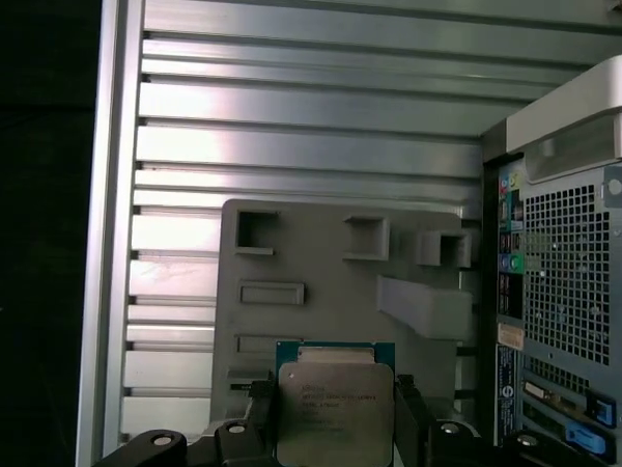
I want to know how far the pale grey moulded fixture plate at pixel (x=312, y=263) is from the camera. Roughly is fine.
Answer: About 37 cm.
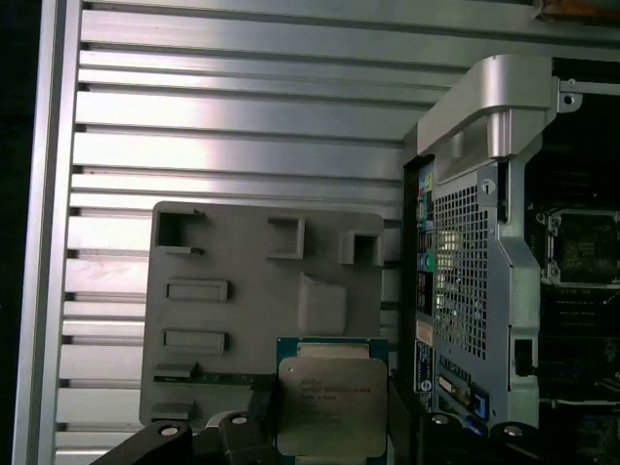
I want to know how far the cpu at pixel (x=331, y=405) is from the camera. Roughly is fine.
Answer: About 15 cm.
